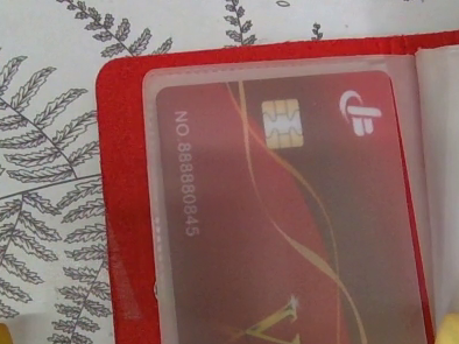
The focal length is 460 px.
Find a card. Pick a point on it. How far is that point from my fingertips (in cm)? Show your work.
Where the fingertips would meet: pixel (223, 341), depth ≈ 9.4 cm
Card: pixel (295, 329), depth ≈ 10.1 cm
Forward = object depth − fingertip depth = 10.1 − 9.4 = 0.7 cm
Right of the fingertips ≈ 1.6 cm
Down from the fingertips ≈ 0.0 cm
Total distance = √(forward² + right² + down²) = √(0.7² + 1.6² + 0.0²) = 1.7 cm
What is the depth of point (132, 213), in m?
0.10
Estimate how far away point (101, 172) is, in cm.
10.7
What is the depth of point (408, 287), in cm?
10.3
